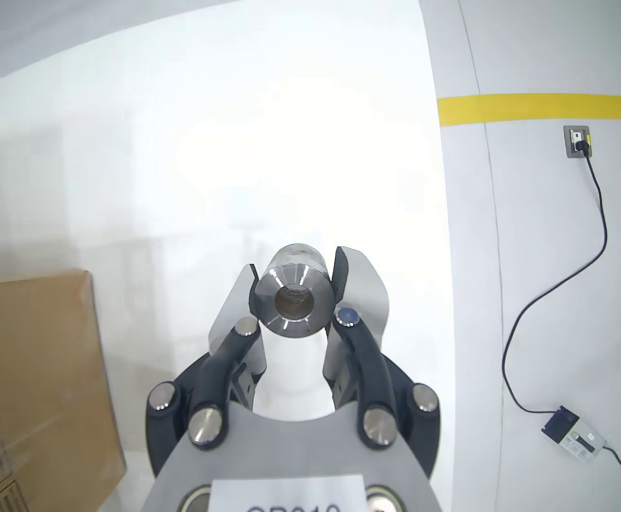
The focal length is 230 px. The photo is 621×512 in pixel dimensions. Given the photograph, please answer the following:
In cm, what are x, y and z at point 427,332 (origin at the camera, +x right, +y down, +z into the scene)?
(11.5, 7.3, 21.6)

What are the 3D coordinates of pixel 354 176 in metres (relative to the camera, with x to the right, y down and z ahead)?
(0.045, -0.069, 0.207)

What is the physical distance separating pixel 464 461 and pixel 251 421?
4.037 feet

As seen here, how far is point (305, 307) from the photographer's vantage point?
0.105 meters

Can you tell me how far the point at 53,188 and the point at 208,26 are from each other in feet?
0.722

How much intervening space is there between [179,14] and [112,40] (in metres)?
0.073

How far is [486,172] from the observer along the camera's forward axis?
78.1cm

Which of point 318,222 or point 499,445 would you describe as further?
point 499,445

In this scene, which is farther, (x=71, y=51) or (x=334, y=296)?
(x=71, y=51)

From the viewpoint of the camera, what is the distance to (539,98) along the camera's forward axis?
755 millimetres

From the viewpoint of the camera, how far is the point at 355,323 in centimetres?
8.4

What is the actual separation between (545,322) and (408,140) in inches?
41.31

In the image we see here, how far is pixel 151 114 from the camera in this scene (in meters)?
0.209

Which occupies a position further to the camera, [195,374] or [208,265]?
[208,265]

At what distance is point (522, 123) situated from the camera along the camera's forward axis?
2.505ft

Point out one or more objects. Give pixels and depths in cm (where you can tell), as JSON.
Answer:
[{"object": "short metal socket", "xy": [294, 297], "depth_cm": 10.7}, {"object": "small adapter", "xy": [574, 433]}, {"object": "black cable", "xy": [535, 300]}]

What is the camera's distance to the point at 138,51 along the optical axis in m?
0.207

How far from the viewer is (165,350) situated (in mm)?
227
